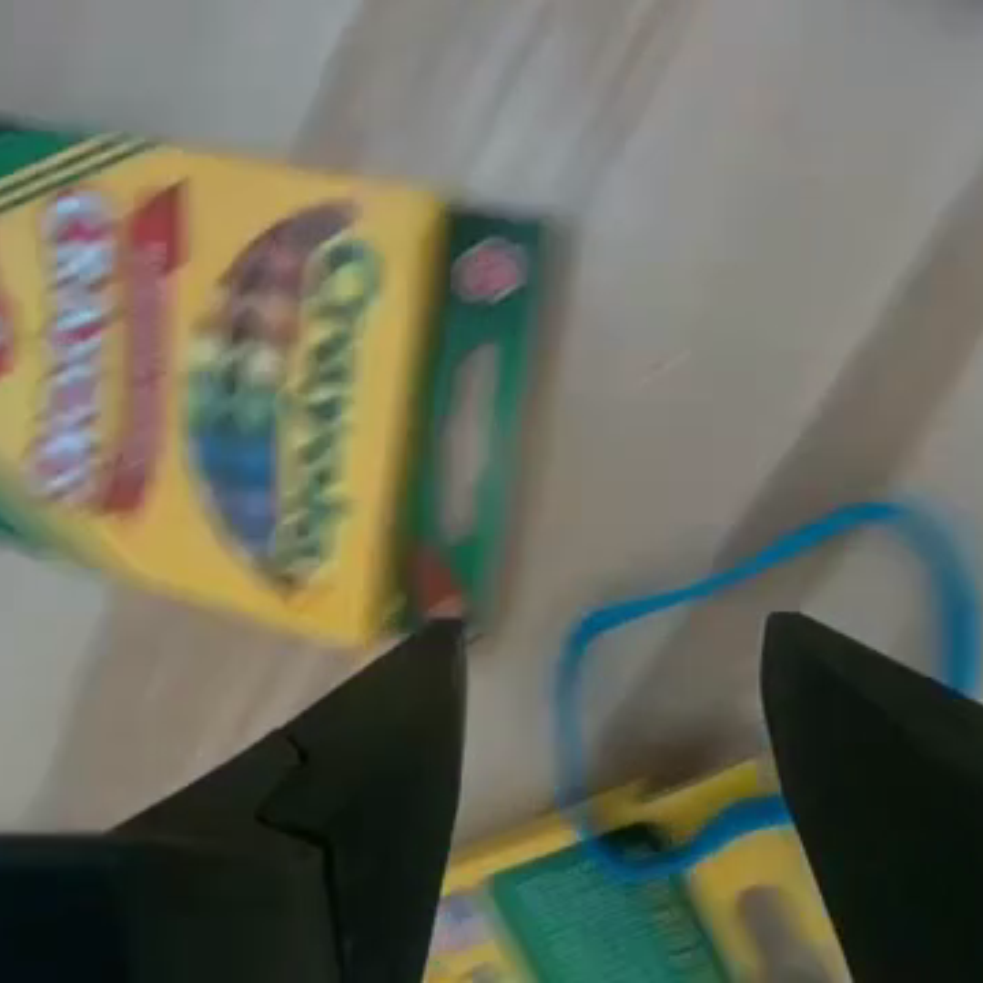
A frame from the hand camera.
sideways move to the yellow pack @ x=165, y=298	Left by 7.0 cm.
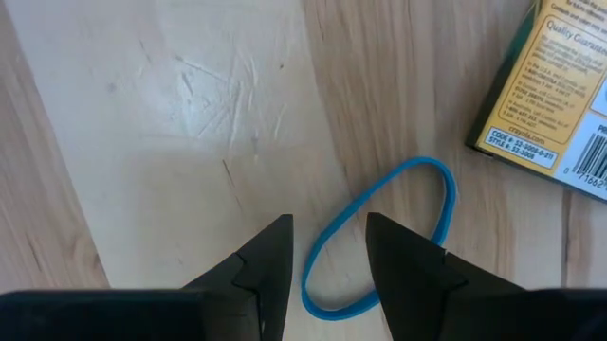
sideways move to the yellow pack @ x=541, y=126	Right by 6.5 cm.
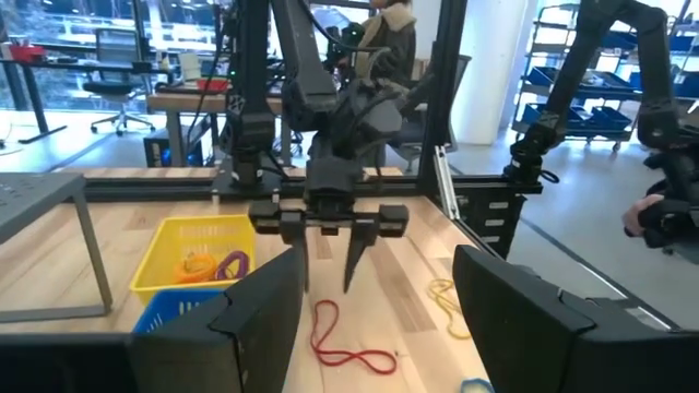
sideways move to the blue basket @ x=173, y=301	Left by 17.5 cm.
